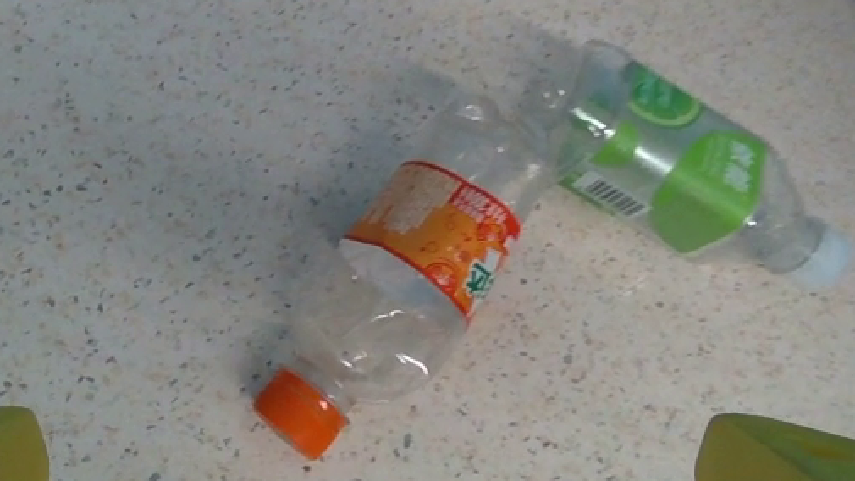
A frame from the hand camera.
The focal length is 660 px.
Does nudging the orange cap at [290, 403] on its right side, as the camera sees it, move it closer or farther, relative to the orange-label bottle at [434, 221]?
Farther
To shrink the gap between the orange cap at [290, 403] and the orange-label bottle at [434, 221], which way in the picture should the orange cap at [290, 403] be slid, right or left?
Right
